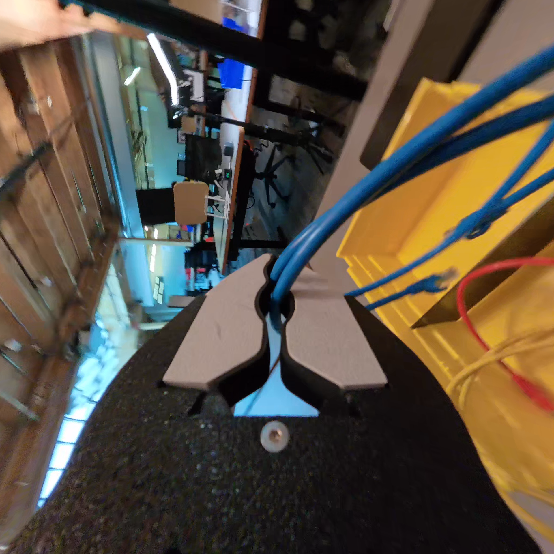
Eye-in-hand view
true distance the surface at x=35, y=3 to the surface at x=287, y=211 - 4.68 m
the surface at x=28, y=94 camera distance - 3.62 m
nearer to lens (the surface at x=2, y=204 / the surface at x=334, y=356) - The surface at x=334, y=356
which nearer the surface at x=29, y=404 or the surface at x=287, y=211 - The surface at x=287, y=211
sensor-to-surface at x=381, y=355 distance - 0.07 m
